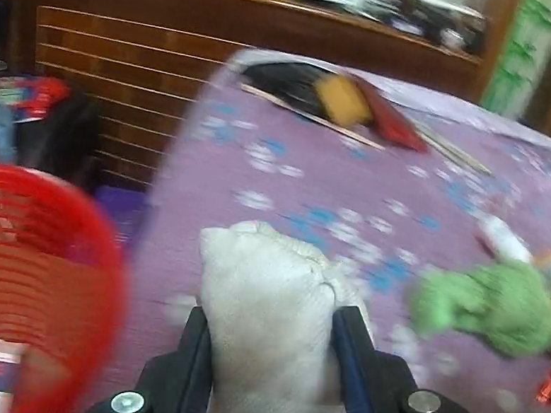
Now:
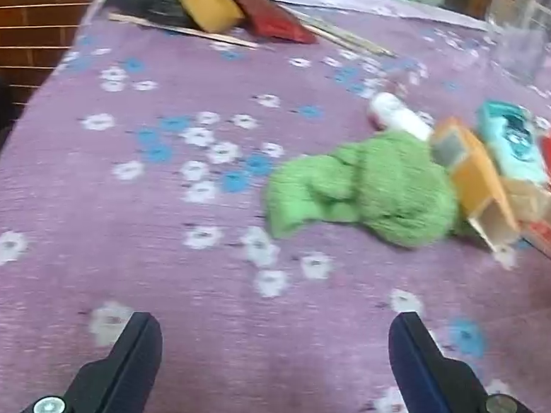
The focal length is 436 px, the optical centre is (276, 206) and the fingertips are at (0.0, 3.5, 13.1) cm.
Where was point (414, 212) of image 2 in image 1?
[526, 330]
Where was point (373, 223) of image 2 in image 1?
[493, 335]
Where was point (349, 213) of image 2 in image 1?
[474, 325]
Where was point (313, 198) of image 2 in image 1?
[453, 310]
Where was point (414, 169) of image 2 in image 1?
[532, 296]
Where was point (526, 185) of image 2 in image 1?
out of view
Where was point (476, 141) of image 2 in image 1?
out of view
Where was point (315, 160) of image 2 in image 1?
[453, 276]
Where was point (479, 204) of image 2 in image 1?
out of view
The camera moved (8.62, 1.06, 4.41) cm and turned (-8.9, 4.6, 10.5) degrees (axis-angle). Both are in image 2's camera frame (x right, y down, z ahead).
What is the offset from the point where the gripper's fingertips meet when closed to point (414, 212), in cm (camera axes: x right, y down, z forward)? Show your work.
Match in image 1: (526, 330)
Lens distortion: too large to triangulate
Depth ≈ 24.3 cm
Right of the camera ≈ 8.0 cm
Down from the camera ≈ 0.3 cm
From the fingertips = (right, down, depth) - fingertips = (8.0, 0.3, 24.3) - (0.0, 3.5, 13.1) = (8.0, -3.2, 11.2) cm
Is that point where the fingertips would close? no
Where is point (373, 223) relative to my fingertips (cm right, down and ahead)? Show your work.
Match in image 1: (493, 335)
Lens distortion: too large to triangulate
Depth ≈ 26.2 cm
Right of the camera ≈ 6.0 cm
Down from the camera ≈ 1.1 cm
From the fingertips = (right, down, depth) - fingertips = (6.0, 1.1, 26.2) - (0.0, 3.5, 13.1) = (6.0, -2.4, 13.1) cm
Is that point where the fingertips would close? no
